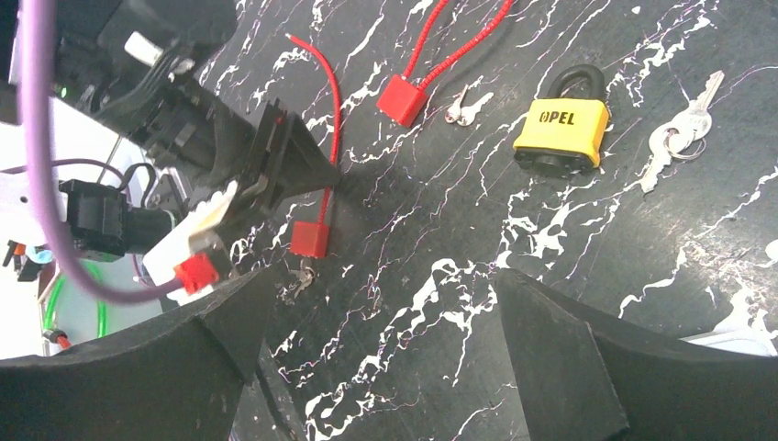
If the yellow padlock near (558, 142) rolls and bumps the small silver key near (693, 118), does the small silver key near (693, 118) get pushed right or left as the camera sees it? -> Right.
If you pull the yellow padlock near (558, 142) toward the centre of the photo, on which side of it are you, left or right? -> Left.
